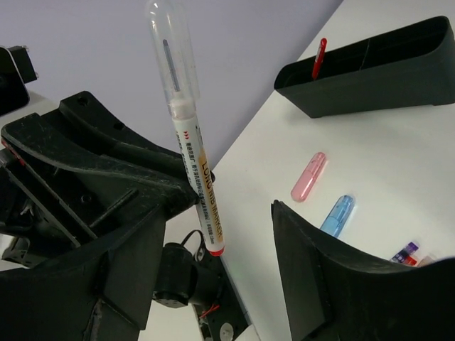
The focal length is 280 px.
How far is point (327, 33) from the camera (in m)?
0.580
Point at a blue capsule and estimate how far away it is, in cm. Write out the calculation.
Pixel: (337, 215)
Edges: (331, 210), (347, 219)
Size in pixels = sqrt((347 - 331)^2 + (219 - 210)^2) = 18 px
Physical size ≈ 2.4 cm
Distance = focal length * physical size / size in pixels = 280 * 2.4 / 18 = 37.3 cm
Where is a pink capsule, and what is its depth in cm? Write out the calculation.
Pixel: (308, 176)
Edges: (295, 201), (323, 152)
Size in pixels = sqrt((323 - 295)^2 + (201 - 152)^2) = 56 px
Physical size ≈ 8.9 cm
Distance = focal length * physical size / size in pixels = 280 * 8.9 / 56 = 44.5 cm
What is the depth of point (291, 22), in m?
0.596
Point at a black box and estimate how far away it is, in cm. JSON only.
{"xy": [370, 78], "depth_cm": 33.6}
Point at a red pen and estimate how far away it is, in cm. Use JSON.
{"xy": [320, 57], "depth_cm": 39.3}
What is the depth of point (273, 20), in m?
0.582
